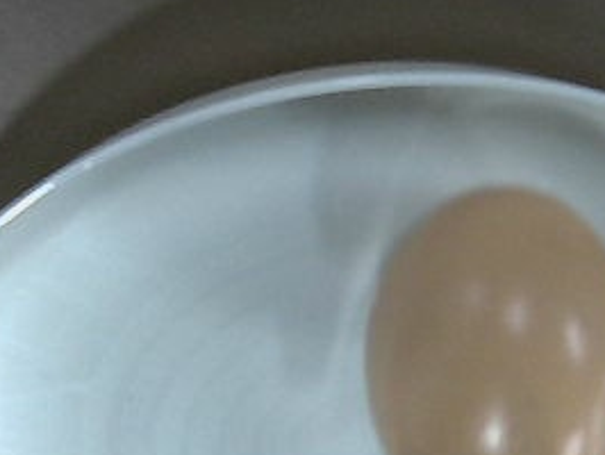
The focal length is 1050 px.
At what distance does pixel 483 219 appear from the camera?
178 millimetres

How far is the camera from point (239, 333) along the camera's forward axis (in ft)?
0.63

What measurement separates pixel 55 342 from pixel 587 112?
0.327ft

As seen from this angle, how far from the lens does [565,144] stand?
0.562 ft

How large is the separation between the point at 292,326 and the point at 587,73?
6.8 centimetres

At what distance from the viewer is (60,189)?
16.5cm

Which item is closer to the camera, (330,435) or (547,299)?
(547,299)

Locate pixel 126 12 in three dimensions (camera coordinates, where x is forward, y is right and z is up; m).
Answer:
(0.160, -0.026, 0.032)

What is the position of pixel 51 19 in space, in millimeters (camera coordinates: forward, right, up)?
(160, -37, 31)

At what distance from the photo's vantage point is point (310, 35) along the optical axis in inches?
6.46

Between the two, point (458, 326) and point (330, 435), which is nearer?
point (458, 326)

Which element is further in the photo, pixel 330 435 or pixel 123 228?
pixel 330 435

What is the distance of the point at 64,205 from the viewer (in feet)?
0.56

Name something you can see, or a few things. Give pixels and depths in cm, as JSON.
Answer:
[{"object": "brown egg", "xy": [501, 362], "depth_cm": 18.1}]

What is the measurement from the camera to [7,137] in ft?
0.56

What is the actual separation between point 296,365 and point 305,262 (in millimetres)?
24

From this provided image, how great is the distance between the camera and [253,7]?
0.529 feet

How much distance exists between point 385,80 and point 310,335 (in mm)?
59
